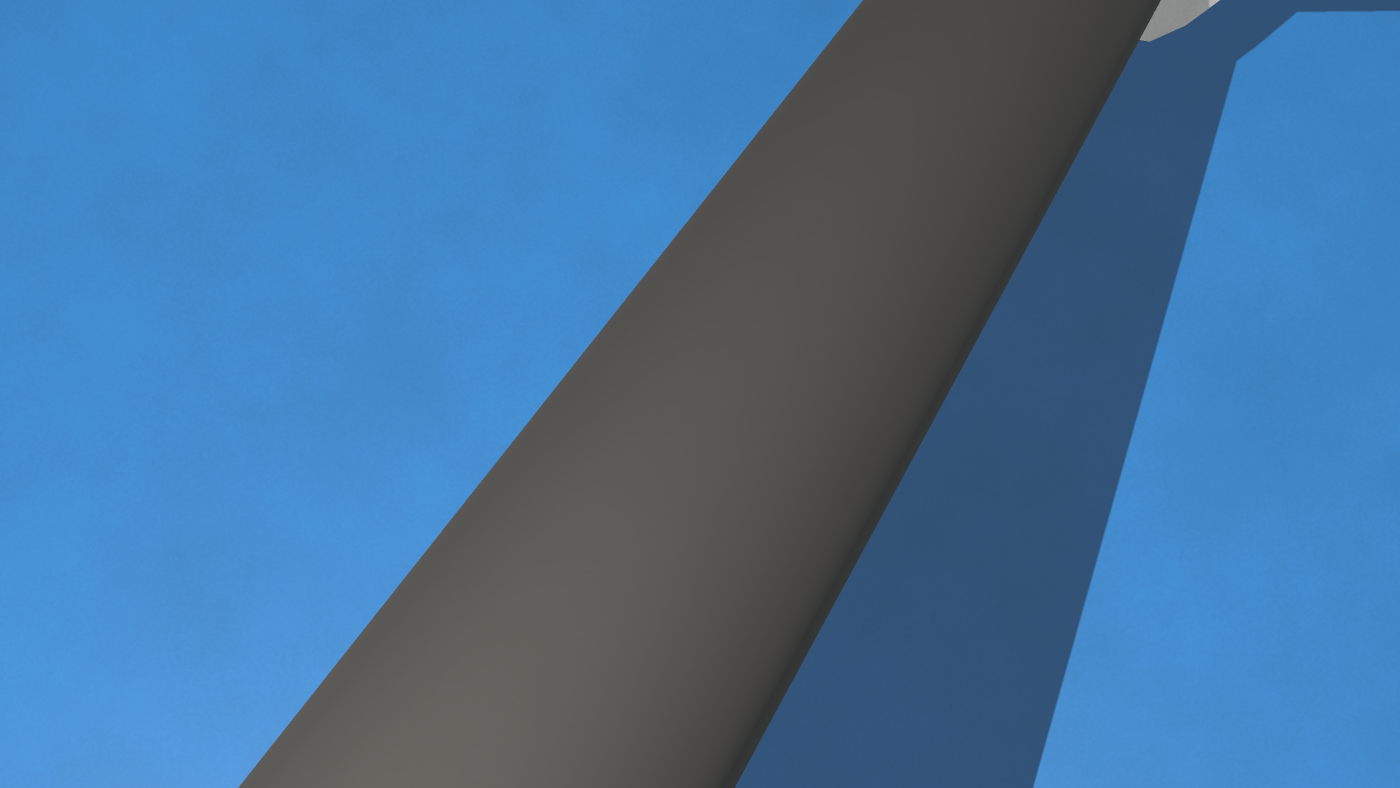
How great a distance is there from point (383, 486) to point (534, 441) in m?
0.30

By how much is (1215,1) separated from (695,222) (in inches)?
9.32

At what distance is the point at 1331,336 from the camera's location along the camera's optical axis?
632mm

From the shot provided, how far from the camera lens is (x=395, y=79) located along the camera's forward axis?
2.150 ft

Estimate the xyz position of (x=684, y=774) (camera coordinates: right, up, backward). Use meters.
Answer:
(-0.002, -0.038, -0.281)

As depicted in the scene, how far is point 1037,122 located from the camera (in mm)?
414

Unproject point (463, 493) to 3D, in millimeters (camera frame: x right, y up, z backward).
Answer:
(-52, -22, -614)

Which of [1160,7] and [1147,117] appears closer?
[1160,7]

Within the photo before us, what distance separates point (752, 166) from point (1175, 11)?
208mm

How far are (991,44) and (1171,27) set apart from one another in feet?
0.53

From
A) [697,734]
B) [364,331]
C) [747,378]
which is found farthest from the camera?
[364,331]

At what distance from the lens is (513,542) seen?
0.961 feet

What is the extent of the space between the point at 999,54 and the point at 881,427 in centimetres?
9.5

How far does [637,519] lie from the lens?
0.978ft

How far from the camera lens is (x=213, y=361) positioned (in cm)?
62.6

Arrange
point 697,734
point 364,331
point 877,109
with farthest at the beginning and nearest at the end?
point 364,331 → point 877,109 → point 697,734

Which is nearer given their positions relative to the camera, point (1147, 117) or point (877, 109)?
point (877, 109)

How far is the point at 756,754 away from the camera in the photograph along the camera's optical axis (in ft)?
1.94

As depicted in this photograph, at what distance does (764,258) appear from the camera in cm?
34.9

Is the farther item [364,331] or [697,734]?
[364,331]

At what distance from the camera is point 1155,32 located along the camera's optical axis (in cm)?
56.5

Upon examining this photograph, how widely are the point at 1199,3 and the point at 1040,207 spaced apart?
0.17m

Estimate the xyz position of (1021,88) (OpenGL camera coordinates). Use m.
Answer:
(0.047, 0.045, -0.414)
